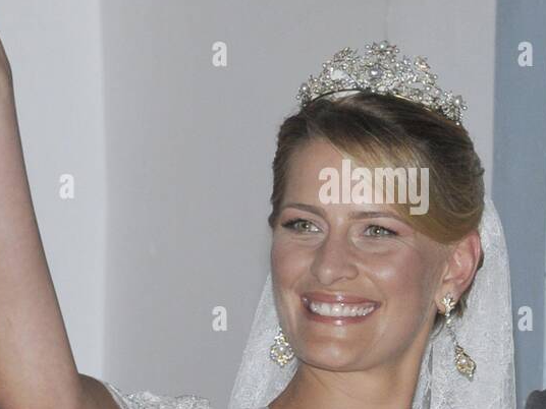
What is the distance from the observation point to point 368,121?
253cm

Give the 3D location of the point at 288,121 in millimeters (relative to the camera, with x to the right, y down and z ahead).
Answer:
(22, -117, 2607)

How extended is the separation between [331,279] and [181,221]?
6.08 ft

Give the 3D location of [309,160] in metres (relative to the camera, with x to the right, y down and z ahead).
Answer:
(0.05, -0.06, 2.51)

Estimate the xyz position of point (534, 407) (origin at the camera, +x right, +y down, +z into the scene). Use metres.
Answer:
(0.39, 0.30, 2.75)

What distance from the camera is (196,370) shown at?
14.0 feet

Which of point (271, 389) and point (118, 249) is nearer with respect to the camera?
point (271, 389)

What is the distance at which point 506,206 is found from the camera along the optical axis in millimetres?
3936

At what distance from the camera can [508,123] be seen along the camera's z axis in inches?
155

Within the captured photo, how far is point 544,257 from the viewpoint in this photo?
153 inches

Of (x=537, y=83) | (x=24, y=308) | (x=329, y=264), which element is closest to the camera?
(x=24, y=308)

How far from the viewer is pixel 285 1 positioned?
4232 millimetres

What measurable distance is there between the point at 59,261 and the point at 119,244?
15 centimetres

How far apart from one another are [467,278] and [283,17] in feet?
5.52

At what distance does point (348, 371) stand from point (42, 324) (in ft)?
2.12

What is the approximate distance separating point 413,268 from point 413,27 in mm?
1674

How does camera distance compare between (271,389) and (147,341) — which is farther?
(147,341)

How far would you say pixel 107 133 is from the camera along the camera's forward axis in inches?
175

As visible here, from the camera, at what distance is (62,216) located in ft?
14.5

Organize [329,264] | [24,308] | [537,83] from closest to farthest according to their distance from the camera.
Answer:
[24,308] → [329,264] → [537,83]

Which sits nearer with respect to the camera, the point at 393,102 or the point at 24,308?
the point at 24,308

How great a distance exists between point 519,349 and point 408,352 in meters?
1.33

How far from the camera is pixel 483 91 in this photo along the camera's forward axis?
398 centimetres
